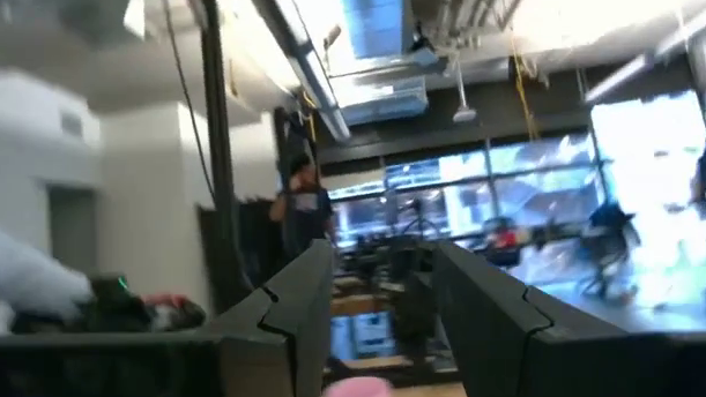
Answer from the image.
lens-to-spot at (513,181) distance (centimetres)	457
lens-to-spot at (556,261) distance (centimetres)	411
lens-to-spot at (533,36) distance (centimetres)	381
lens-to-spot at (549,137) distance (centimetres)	455
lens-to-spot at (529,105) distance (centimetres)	465
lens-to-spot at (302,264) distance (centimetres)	9
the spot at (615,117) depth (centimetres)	439
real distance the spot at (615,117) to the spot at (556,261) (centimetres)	190
